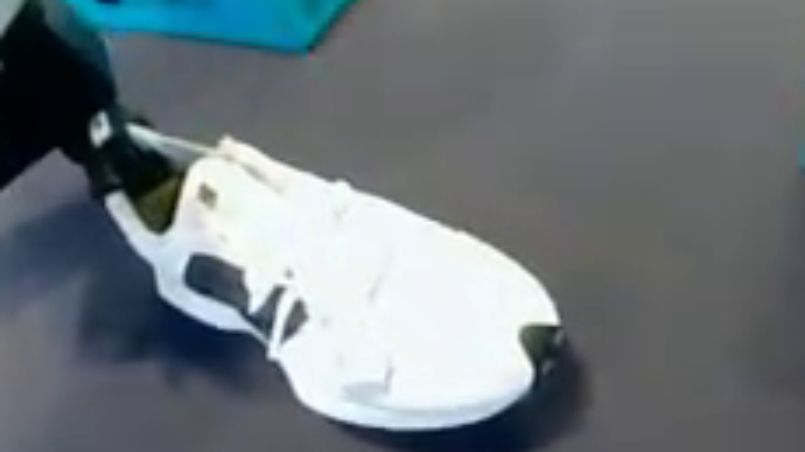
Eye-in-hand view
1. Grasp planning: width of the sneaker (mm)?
111mm
